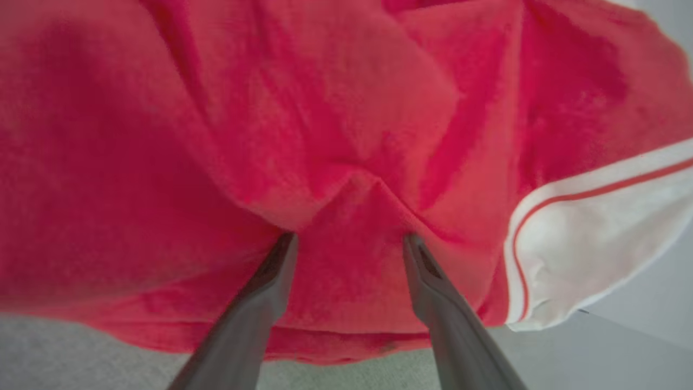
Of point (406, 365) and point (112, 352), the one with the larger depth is point (406, 365).
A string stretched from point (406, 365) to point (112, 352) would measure 0.137 m.
